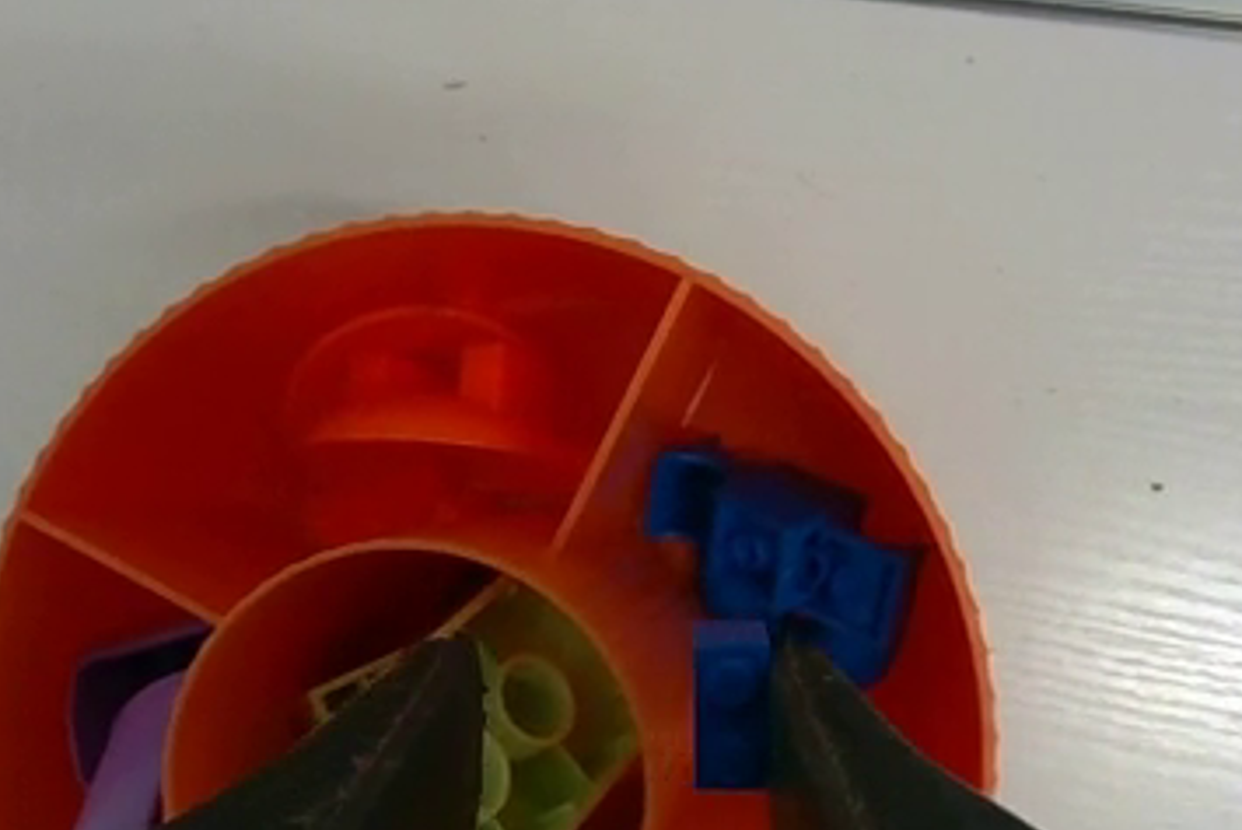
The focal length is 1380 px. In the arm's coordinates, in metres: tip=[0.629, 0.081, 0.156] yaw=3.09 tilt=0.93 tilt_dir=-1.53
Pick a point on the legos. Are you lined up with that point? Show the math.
Legos: pixel (771, 579)
Going straight down, the gripper lands at: (644, 659)
Offset right in the picture ≈ 0.014 m
Offset up in the picture ≈ 0.010 m
Picture right, in the arm's axes = (cos(yaw), sin(yaw)) = (cos(3.09), sin(3.09)) = (-0.999, 0.052)
Picture up, in the arm's axes = (-sin(yaw), cos(yaw)) = (-0.052, -0.999)
Move = offset right * picture right + offset up * picture up = 0.014 * (-0.999, 0.052) + 0.010 * (-0.052, -0.999) = (-0.015, -0.009) m
Target = tip + move = (0.629, 0.081) + (-0.015, -0.009) = (0.614, 0.072) m
Distance to move = sqrt((-0.015)^2 + (-0.009)^2) = 0.017 m
Lined up (within 0.02 m)? 0.017 < 0.02, so yes
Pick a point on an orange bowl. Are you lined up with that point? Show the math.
Orange bowl: pixel (124, 432)
Going straight down, the gripper lands at: (644, 659)
Offset right in the picture ≈ -0.081 m
Offset up in the picture ≈ 0.032 m
Picture right, in the arm's axes = (cos(yaw), sin(yaw)) = (cos(3.09), sin(3.09)) = (-0.999, 0.052)
Picture up, in the arm's axes = (-sin(yaw), cos(yaw)) = (-0.052, -0.999)
Move = offset right * picture right + offset up * picture up = -0.081 * (-0.999, 0.052) + 0.032 * (-0.052, -0.999) = (0.079, -0.036) m
Target = tip + move = (0.629, 0.081) + (0.079, -0.036) = (0.708, 0.045) m
Distance to move = sqrt(0.079^2 + (-0.036)^2) = 0.087 m
Lined up (within 0.02 m)? 0.087 >= 0.02, so no
